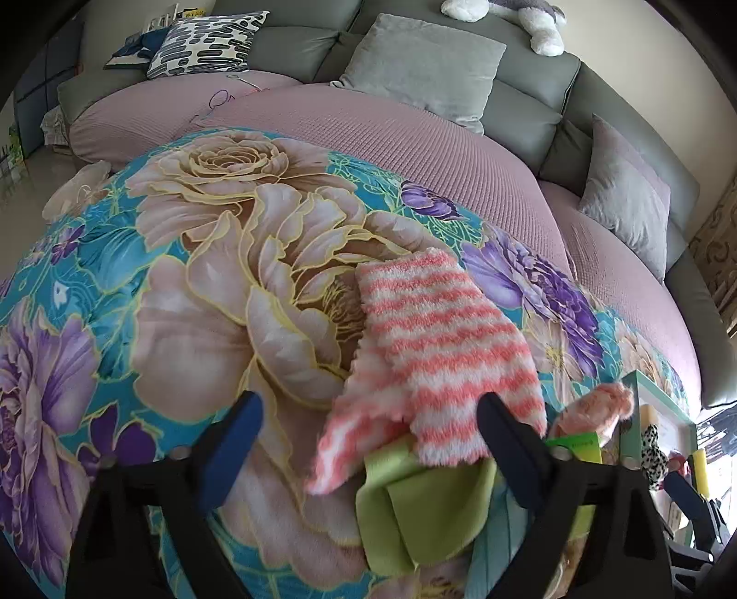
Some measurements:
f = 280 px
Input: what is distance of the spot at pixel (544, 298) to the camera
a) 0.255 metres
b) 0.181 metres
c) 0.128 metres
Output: a) 0.255 metres
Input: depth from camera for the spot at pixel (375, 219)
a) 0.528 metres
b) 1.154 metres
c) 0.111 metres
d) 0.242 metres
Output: d) 0.242 metres
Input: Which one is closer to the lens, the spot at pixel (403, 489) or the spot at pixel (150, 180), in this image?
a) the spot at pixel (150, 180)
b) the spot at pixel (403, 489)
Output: b) the spot at pixel (403, 489)
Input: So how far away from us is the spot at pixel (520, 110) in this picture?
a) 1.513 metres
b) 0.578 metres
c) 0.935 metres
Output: b) 0.578 metres
